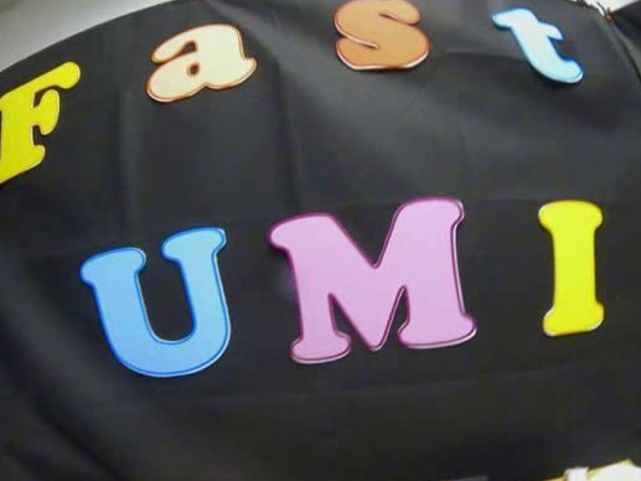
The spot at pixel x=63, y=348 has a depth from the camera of 806 mm.
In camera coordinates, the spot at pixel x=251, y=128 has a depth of 759 mm.
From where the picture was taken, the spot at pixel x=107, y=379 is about 799 mm away.
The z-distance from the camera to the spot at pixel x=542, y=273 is 719 mm.
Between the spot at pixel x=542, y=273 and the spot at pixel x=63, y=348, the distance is 1079 mm.
